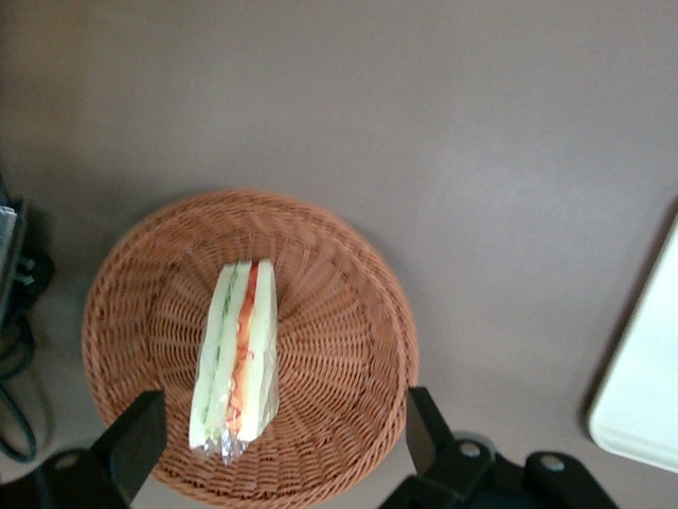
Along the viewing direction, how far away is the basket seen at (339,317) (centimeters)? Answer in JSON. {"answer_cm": 37.9}
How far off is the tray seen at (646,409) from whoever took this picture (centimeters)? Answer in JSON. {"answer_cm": 39.1}
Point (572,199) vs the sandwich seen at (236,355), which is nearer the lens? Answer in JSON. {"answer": "sandwich seen at (236,355)"}
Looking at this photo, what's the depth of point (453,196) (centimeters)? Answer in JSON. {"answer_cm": 36.9}
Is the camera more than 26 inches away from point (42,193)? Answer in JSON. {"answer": false}
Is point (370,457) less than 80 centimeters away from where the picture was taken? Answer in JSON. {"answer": true}
